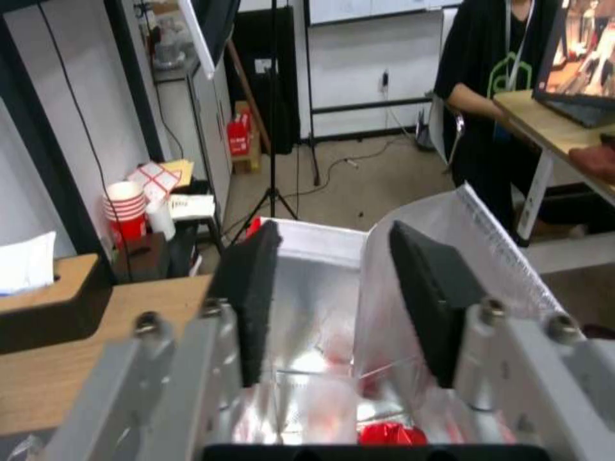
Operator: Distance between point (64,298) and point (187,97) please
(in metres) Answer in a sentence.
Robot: The estimated distance from point (187,97) to point (64,298) is 1.125 metres.
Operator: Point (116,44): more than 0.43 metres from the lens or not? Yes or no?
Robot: yes
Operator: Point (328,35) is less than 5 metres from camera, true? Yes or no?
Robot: yes
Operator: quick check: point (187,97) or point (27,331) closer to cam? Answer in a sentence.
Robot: Checking point (187,97) against point (27,331), the one with less depth is point (27,331).
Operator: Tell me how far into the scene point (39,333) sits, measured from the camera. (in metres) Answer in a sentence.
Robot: The depth of point (39,333) is 0.566 metres.
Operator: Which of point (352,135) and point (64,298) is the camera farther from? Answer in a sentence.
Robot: Measured from the camera, the farther of point (352,135) and point (64,298) is point (352,135).
